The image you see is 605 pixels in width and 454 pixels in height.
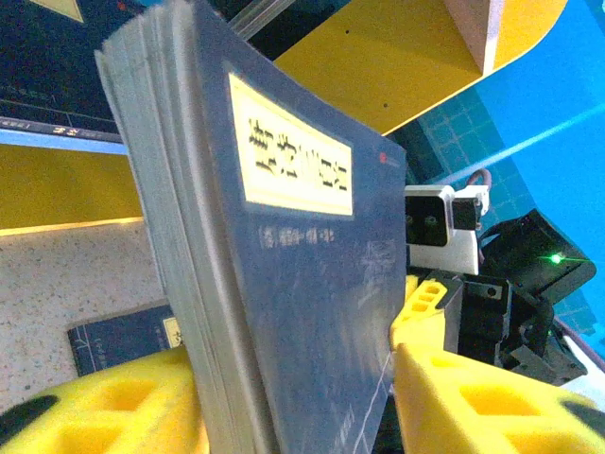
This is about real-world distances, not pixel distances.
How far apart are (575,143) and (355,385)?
0.679 m

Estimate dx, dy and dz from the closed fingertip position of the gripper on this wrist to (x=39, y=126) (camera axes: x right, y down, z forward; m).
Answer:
(-0.140, -0.087, 0.099)

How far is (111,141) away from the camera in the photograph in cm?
23.4

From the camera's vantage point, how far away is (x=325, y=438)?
0.105 meters

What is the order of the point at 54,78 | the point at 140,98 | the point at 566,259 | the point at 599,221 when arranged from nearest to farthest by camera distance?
the point at 140,98 → the point at 54,78 → the point at 566,259 → the point at 599,221

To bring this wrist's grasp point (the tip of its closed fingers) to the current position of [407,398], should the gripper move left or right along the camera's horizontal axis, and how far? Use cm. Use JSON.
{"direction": "right", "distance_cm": 2.2}

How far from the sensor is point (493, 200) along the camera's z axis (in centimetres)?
67.6

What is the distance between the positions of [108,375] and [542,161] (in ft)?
2.431

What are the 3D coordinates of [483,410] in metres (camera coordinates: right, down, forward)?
(0.034, 0.035, 0.069)

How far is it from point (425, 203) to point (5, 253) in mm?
329

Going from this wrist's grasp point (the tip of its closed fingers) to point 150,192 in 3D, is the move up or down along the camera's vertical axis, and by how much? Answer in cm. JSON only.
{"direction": "up", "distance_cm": 4.0}

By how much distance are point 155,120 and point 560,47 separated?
0.758 metres

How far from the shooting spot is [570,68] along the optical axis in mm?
602

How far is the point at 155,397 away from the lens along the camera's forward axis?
0.063m

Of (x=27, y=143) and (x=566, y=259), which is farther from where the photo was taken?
(x=566, y=259)

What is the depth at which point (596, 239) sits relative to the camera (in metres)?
0.620

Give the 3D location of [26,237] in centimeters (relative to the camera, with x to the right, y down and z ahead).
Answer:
(-23.3, 1.0, 30.8)

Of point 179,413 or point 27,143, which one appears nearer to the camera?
point 179,413

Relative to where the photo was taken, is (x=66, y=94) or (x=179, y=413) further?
(x=66, y=94)

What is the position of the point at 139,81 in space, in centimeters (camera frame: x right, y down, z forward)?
(-2.7, -2.4, 6.1)

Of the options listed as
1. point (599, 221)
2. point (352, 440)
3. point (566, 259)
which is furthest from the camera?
point (599, 221)

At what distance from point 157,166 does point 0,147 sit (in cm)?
34.2

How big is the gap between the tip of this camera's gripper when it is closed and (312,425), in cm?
1.9

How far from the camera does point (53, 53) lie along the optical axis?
7.59 inches

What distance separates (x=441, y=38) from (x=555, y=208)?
36.6 centimetres

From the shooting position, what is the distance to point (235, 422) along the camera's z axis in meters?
0.071

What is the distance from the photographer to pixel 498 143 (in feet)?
2.164
